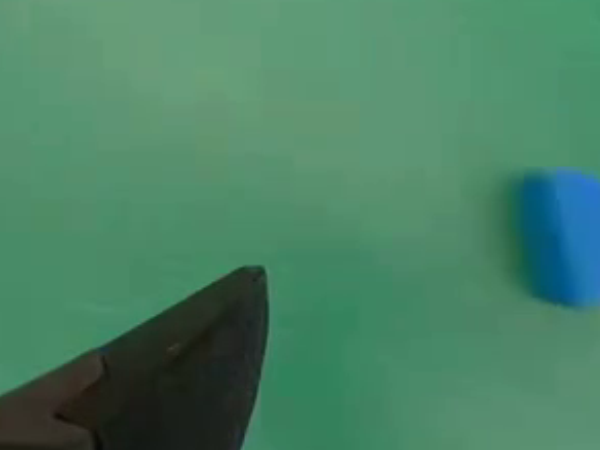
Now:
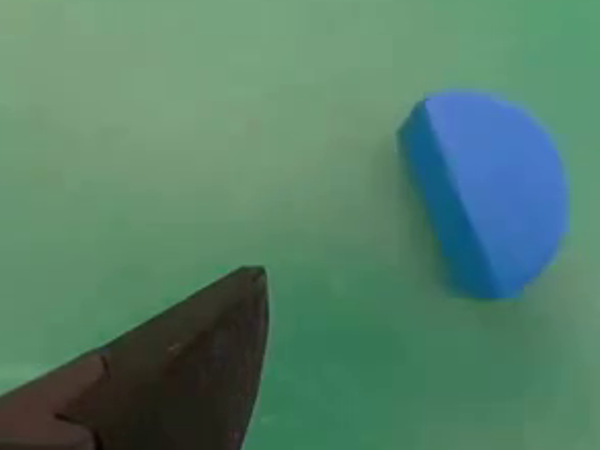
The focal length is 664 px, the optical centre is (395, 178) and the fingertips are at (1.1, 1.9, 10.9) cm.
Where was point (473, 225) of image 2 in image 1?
[569, 260]
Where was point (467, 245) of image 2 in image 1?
[560, 272]
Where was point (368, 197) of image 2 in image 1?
[478, 231]
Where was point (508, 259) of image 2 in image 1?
[589, 284]
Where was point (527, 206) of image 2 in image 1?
out of view
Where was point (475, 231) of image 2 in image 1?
[570, 264]
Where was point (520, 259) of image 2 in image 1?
[597, 285]
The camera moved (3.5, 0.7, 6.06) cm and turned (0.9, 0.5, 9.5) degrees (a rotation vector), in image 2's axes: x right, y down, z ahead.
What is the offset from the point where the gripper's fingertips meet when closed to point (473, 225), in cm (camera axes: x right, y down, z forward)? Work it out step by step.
Same point in image 1: (569, 260)
Lens distortion: small
Corrected for the turn = (569, 260) rotated by (-0.9, -0.5, -9.5) degrees = (575, 241)
Shift in x = 575 - 473 = 102 px
Pixels from centre = 575 - 395 = 180 px
Depth = (focal length · move right - pixels from centre · move ahead) / shift = (664 · 3.5 - 180 · 6.06) / 102 = (2324 - 1090.8) / 102 = 1233.2 / 102 = 12.1 cm
Right of the camera = (x - centre x) · depth / focal length = (473 - 395) · 12.1 / 664 = 1.4 cm
Down from the camera = (y - centre y) · depth / focal length = (225 - 178) · 12.1 / 664 = 0.9 cm
Offset = (right, down, depth) - fingertips = (1.4, 0.9, 12.1) - (1.1, 1.9, 10.9) = (0.3, -1.0, 1.2) cm
Would the fingertips close on that exact spot? maybe
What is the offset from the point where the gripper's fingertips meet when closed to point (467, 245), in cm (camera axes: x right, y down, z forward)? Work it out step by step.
Same point in image 1: (560, 272)
Lens distortion: small
Corrected for the turn = (560, 272) rotated by (-0.9, -0.5, -9.5) degrees = (568, 254)
Shift in x = 568 - 467 = 101 px
Pixels from centre = 568 - 395 = 173 px
Depth = (focal length · move right - pixels from centre · move ahead) / shift = (664 · 3.5 - 173 · 6.06) / 101 = (2324 - 1048.38) / 101 = 1275.62 / 101 = 12.6 cm
Right of the camera = (x - centre x) · depth / focal length = (467 - 395) · 12.6 / 664 = 1.4 cm
Down from the camera = (y - centre y) · depth / focal length = (245 - 178) · 12.6 / 664 = 1.3 cm
Offset = (right, down, depth) - fingertips = (1.4, 1.3, 12.6) - (1.1, 1.9, 10.9) = (0.3, -0.6, 1.7) cm
Would the fingertips close on that exact spot? no
